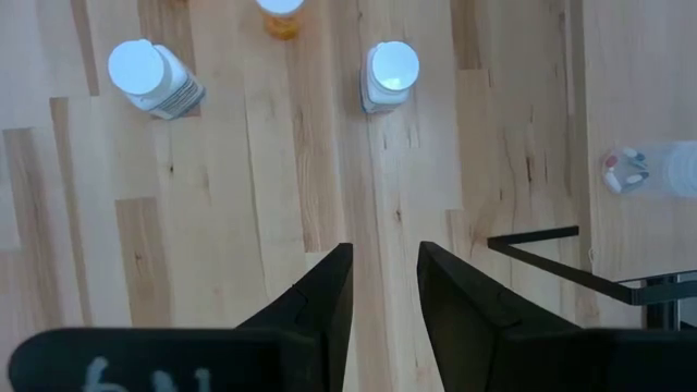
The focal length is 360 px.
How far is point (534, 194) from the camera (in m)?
0.40
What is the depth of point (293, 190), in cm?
36.2
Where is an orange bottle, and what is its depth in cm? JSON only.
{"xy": [286, 33], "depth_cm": 33.7}
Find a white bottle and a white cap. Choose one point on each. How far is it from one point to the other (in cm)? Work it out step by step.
White bottle: at (156, 81), depth ≈ 26.1 cm
White cap: at (395, 59), depth ≈ 28.2 cm
Offset across the image ≈ 18.1 cm
Depth offset = 28.2 - 26.1 = 2.1 cm
Distance = √(offset across the image² + depth offset²) = √(18.1² + 2.1²) = 18.2 cm
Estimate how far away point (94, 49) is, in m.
0.33
